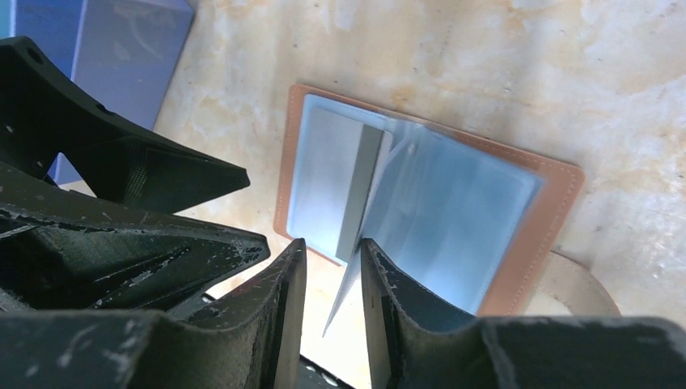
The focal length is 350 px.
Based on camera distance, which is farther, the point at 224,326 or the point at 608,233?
the point at 608,233

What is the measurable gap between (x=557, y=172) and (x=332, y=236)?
5.07 inches

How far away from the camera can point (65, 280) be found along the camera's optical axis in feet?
0.415

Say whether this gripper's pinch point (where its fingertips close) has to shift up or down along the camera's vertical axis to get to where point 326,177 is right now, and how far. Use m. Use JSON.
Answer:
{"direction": "up", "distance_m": 0.032}

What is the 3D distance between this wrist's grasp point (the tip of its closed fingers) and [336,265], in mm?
92

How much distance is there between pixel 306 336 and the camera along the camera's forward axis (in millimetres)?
271

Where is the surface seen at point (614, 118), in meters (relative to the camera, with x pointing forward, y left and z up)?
(0.139, -0.109, 0.031)

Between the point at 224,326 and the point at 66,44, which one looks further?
the point at 66,44

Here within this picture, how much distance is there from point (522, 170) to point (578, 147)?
2.4 centimetres

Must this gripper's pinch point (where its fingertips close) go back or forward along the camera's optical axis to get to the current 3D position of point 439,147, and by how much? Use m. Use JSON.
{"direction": "forward", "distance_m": 0.030}

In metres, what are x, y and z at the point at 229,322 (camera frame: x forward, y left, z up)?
(0.065, 0.021, -0.023)

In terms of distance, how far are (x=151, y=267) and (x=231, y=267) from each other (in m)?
0.033

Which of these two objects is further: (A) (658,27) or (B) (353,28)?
(B) (353,28)

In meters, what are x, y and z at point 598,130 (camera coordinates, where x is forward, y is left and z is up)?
(0.143, -0.105, 0.028)

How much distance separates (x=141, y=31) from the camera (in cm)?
22.9

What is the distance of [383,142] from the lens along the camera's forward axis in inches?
7.49

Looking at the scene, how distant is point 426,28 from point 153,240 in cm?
15.4

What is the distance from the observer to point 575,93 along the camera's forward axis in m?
0.144

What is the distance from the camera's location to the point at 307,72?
211mm

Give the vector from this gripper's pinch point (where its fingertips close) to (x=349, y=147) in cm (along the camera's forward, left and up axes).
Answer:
(5.2, -0.8, 4.8)

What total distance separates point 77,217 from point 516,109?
0.579 ft

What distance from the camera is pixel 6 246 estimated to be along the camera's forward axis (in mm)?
110

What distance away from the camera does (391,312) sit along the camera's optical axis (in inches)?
3.01

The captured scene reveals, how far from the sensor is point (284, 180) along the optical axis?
0.242 meters

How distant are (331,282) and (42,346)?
0.714ft

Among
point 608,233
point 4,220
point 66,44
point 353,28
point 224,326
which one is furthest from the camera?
point 66,44

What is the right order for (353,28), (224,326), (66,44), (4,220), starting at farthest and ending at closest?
(66,44) → (353,28) → (4,220) → (224,326)
